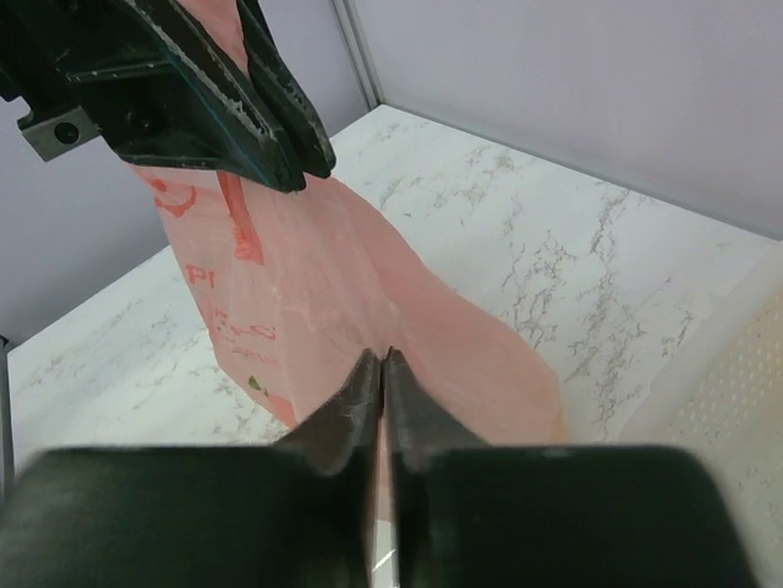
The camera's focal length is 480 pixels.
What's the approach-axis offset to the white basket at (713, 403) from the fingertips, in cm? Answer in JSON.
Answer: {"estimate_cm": 5.3}
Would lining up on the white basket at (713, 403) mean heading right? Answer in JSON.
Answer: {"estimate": true}
